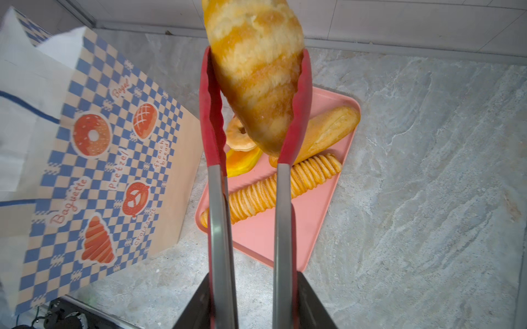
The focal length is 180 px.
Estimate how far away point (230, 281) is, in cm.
7.7
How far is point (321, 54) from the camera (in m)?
0.436
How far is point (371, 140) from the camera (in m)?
0.395
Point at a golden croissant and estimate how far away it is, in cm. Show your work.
Location: (257, 70)
Edges: (218, 83), (300, 65)
Apparent size = √((300 − 218)² + (83 − 65)²) = 84 px
True size ≈ 5.0 cm
Depth = focal length × true size ÷ apparent size = 180 × 5.0 ÷ 84 = 10.7 cm
